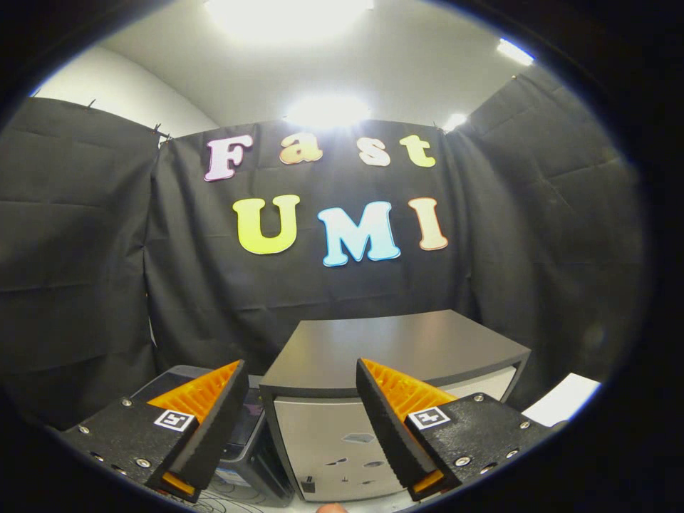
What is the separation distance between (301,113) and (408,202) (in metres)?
2.193

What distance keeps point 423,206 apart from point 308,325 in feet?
3.062

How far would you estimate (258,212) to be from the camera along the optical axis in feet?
3.446

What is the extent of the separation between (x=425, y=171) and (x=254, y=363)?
1.416 m

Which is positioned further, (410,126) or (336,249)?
(410,126)

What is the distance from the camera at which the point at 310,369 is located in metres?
0.260

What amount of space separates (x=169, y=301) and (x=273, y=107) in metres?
2.570

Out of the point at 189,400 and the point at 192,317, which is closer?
the point at 189,400

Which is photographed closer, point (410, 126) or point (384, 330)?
point (384, 330)

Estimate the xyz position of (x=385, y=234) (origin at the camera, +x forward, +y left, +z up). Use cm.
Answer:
(107.5, -20.6, 12.0)

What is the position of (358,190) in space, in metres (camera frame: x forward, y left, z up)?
(1.103, -0.086, 0.369)

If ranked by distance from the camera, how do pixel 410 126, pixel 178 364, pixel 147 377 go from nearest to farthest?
1. pixel 147 377
2. pixel 178 364
3. pixel 410 126

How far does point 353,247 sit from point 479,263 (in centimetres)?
66.2

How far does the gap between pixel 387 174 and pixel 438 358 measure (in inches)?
42.63

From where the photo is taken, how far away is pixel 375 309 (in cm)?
102.8

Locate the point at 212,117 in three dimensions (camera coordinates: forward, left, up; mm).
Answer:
(1962, 1422, 1940)

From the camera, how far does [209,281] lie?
931 millimetres

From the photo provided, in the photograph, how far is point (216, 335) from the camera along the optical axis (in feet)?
2.949

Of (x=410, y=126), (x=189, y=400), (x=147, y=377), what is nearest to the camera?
(x=189, y=400)

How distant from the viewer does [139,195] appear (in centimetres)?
79.6

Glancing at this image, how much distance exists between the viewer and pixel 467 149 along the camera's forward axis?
41.86 inches

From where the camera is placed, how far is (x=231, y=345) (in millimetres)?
905

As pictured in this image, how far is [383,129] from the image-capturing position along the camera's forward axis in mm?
1214
